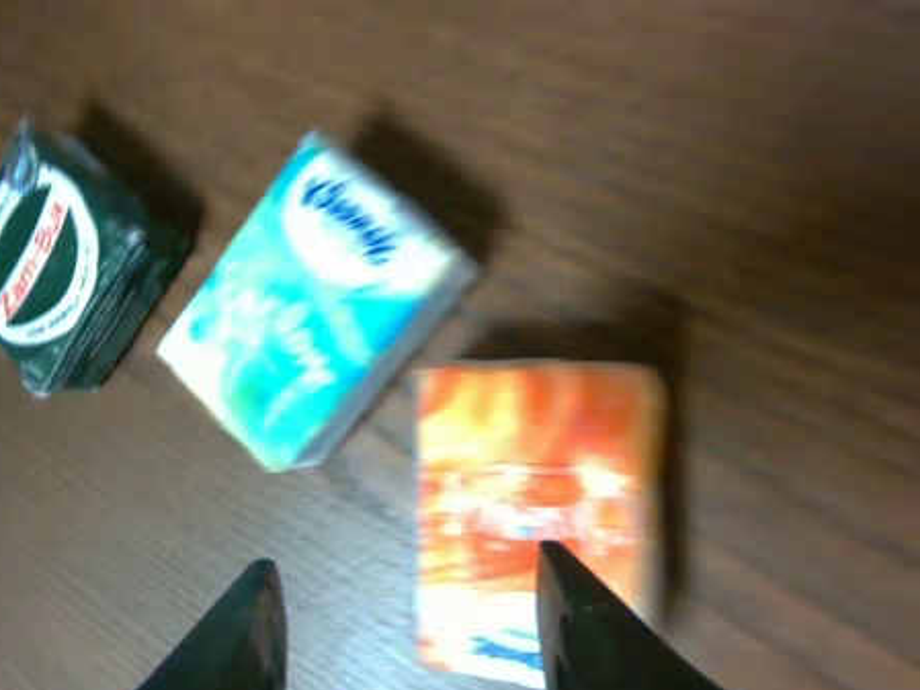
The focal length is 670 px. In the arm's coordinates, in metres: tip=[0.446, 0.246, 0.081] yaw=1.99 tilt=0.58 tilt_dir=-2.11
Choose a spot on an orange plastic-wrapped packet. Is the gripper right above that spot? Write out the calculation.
Orange plastic-wrapped packet: pixel (539, 428)
Where the gripper would land: (481, 529)
Offset right in the picture ≈ 0.012 m
Offset up in the picture ≈ 0.023 m
Picture right, in the arm's axes = (cos(yaw), sin(yaw)) = (cos(1.99), sin(1.99)) = (-0.407, 0.913)
Picture up, in the arm's axes = (-sin(yaw), cos(yaw)) = (-0.913, -0.407)
Move = offset right × picture right + offset up × picture up = 0.012 × (-0.407, 0.913) + 0.023 × (-0.913, -0.407) = (-0.026, 0.002) m
Goal = tip + move = (0.446, 0.246) + (-0.026, 0.002) = (0.420, 0.248) m
Length of the move = √((-0.026)² + 0.002²) = 0.026 m
Lined up (within 0.02 m)? 0.026 ≥ 0.02, so no
